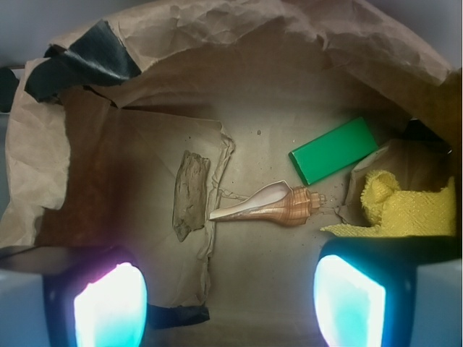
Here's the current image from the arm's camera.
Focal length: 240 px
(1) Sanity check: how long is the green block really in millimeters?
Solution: 63 mm
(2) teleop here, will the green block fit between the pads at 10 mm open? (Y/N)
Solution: N
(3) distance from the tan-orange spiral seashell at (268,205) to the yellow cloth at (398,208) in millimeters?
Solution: 83 mm
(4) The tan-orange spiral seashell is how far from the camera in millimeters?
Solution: 172 mm
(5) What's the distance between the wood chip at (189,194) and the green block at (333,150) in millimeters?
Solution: 113 mm
